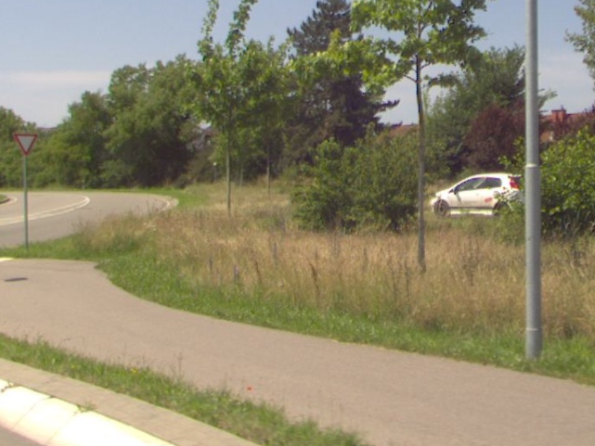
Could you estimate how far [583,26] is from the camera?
42595 mm

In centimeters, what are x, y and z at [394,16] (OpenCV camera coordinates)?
(135, -276, 1242)

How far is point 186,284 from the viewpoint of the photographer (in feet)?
46.6

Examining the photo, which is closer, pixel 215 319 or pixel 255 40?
pixel 215 319

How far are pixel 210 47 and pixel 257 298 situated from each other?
677 inches

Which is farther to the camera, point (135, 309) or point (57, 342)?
point (135, 309)

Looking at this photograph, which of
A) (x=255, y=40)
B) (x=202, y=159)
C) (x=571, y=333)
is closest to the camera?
(x=571, y=333)

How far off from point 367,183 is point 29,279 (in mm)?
8033

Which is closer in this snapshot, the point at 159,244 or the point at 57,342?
the point at 57,342

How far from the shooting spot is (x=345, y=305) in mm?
10613

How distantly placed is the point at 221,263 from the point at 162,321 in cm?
384

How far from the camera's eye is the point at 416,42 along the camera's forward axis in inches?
504

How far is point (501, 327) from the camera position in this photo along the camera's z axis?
8.92m

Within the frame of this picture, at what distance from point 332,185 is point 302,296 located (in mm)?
9351

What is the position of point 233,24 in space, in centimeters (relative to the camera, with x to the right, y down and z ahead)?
(-190, -577, 2753)

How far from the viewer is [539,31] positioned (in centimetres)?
789

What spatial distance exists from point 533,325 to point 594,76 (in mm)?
37324

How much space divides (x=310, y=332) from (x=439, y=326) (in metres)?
1.34

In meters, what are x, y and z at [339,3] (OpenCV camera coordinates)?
(3.19, -15.75, 67.01)

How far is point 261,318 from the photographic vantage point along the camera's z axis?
10.5m

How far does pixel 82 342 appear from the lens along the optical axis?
30.4 ft

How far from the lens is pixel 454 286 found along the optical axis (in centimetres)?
1089

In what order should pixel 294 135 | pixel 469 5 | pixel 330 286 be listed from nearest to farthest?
pixel 330 286, pixel 469 5, pixel 294 135
